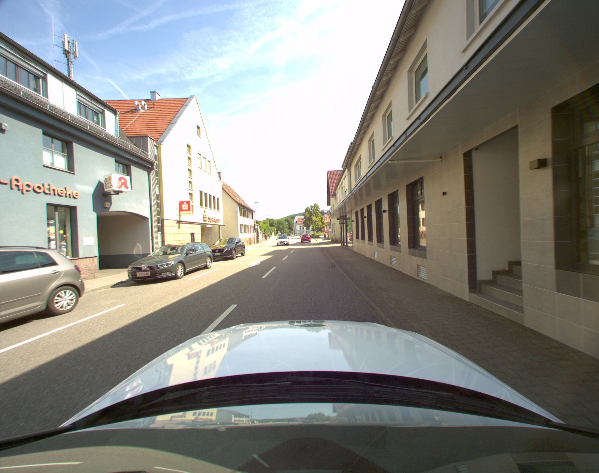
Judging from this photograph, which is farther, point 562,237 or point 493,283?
point 493,283

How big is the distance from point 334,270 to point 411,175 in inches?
185

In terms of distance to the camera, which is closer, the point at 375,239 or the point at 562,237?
the point at 562,237

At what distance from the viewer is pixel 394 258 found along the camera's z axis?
27.5 ft

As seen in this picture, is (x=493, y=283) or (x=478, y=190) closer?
(x=493, y=283)

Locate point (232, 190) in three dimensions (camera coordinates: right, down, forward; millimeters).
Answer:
(-13433, -8284, 42342)

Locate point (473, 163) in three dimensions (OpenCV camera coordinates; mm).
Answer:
(3517, -1472, 4642)

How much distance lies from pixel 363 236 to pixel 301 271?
6571 millimetres

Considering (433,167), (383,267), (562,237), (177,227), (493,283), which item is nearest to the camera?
(562,237)

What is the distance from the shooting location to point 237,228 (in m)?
33.3

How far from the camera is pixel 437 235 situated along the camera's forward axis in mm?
5288

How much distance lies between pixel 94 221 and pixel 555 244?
1457 centimetres

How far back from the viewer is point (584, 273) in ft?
7.73

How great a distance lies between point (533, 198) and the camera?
3.21 metres

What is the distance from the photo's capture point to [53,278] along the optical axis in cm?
489

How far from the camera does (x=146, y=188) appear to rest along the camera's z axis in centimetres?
1344

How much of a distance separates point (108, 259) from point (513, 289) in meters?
18.0

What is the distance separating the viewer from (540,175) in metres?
3.22

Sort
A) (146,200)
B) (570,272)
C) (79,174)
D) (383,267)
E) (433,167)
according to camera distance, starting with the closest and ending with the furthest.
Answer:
(570,272) < (433,167) < (383,267) < (79,174) < (146,200)

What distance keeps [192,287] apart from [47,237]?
20.3 ft

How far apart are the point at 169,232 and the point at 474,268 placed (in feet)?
55.2

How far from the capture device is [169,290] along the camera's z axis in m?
6.79

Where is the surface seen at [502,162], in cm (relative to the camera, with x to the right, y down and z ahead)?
(298, -107, 335)
